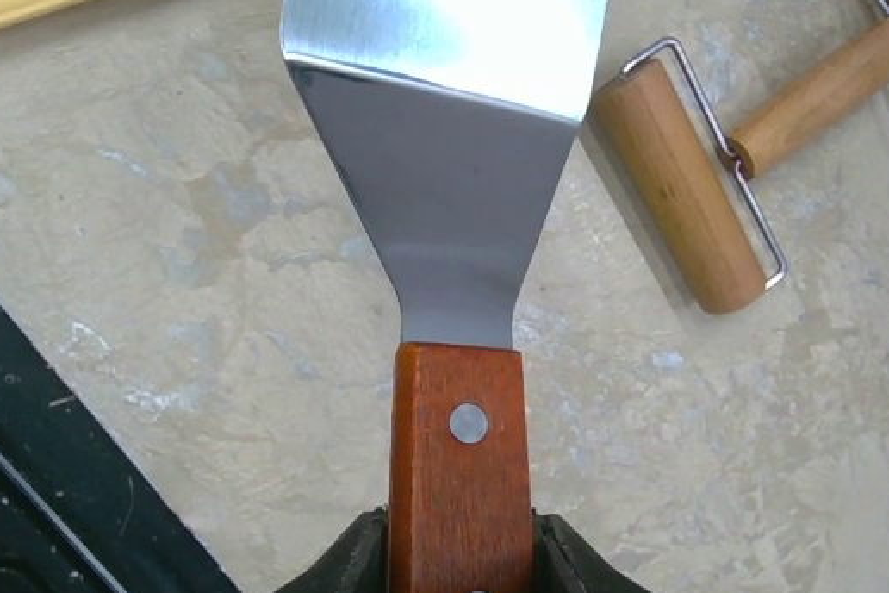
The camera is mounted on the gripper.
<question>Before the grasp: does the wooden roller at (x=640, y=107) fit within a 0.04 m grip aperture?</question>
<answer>yes</answer>
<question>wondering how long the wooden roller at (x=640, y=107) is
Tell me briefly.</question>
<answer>Estimated 0.106 m.</answer>
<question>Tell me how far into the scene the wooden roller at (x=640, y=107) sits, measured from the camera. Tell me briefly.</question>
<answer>Maybe 0.279 m.</answer>
